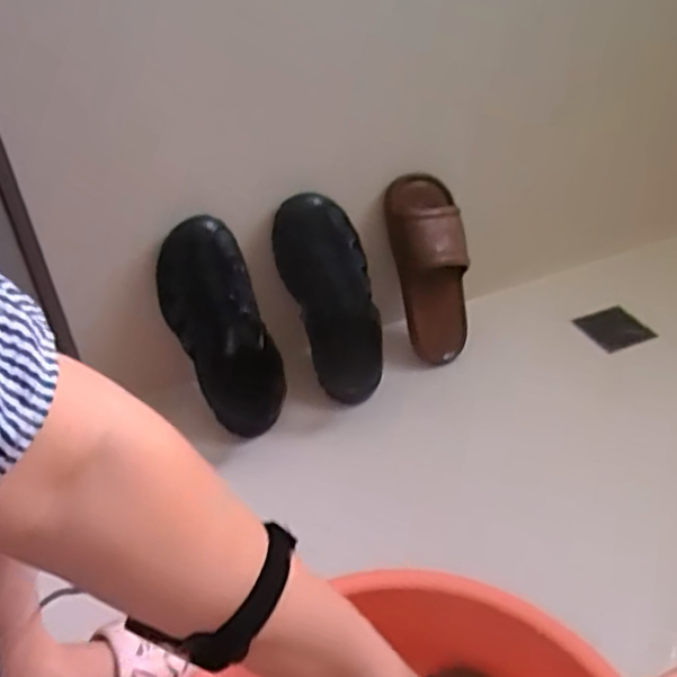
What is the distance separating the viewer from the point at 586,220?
47.44 inches

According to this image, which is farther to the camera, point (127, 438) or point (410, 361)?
point (410, 361)

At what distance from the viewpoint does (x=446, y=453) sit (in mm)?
1075

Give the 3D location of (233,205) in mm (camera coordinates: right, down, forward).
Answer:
(-138, -175, 914)

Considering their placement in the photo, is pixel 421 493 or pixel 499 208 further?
pixel 499 208

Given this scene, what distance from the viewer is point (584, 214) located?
119.1cm

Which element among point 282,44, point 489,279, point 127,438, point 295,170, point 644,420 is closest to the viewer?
point 127,438

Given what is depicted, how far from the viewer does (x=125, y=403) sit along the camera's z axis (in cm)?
35.0

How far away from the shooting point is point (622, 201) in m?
1.15

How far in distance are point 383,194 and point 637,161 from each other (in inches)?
15.61

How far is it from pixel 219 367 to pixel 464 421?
40.7 cm

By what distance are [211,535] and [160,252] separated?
0.64m

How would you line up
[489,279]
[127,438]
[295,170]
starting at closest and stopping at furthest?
[127,438]
[295,170]
[489,279]

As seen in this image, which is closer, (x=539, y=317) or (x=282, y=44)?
(x=282, y=44)

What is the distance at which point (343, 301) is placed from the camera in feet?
3.06

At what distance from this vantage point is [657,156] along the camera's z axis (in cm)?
103.0

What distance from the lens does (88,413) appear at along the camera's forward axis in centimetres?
32.3

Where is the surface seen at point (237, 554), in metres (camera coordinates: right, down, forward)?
(-0.053, 0.111, 0.370)

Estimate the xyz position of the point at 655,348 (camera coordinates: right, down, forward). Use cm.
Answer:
(47.6, 1.4, 106.4)

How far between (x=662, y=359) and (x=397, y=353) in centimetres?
39.9

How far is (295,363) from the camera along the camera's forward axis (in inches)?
43.86

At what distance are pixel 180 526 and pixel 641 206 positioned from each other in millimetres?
1058

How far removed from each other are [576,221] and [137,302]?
0.75m
